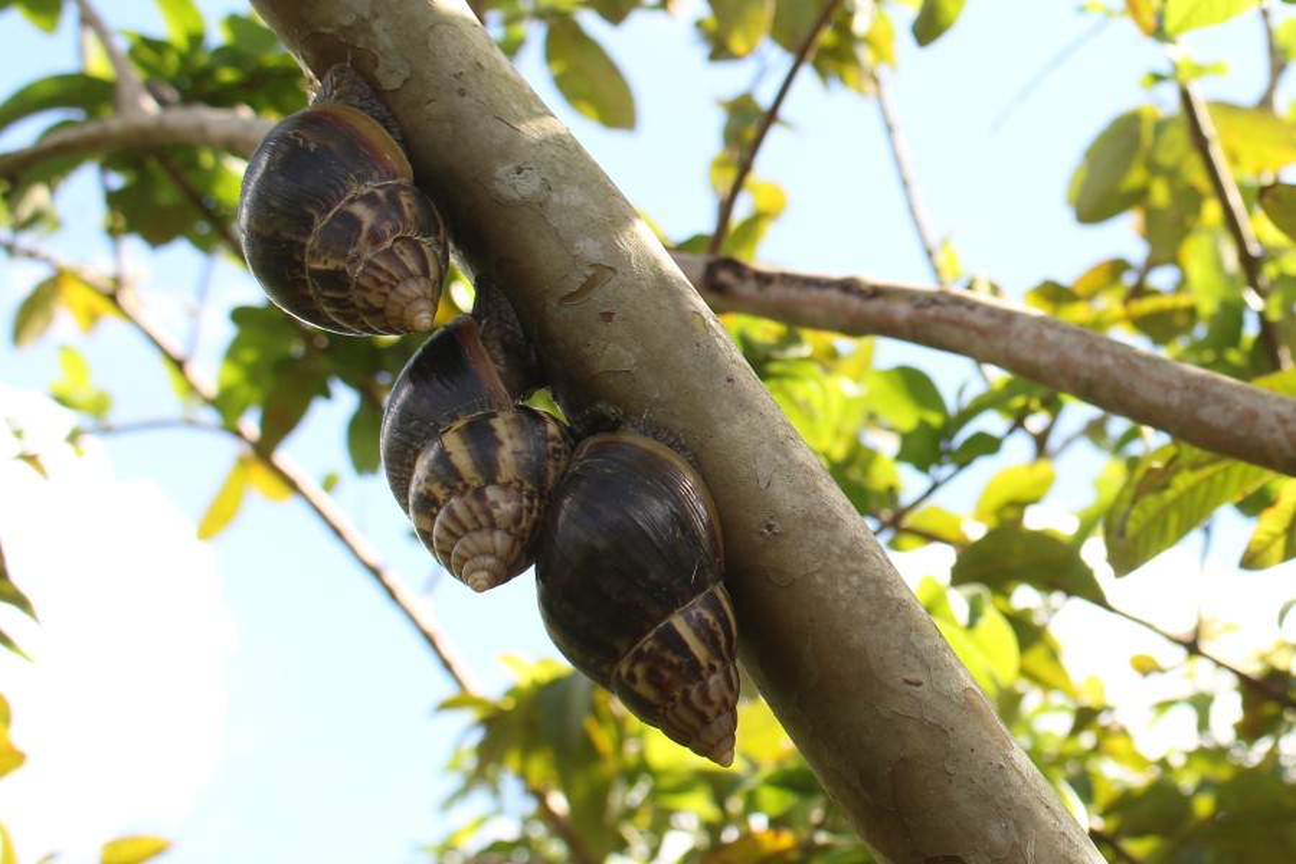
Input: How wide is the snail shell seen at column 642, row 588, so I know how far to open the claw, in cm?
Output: About 4.0 centimeters
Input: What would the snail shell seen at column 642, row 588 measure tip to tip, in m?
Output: About 0.071 meters
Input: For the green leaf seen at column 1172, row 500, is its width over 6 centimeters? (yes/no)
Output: No
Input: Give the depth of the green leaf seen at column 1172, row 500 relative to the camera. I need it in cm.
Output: About 51.0 centimeters
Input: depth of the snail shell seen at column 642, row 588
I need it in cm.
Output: About 37.9 centimeters
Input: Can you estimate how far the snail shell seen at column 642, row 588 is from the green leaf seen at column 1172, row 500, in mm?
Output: About 201 millimeters
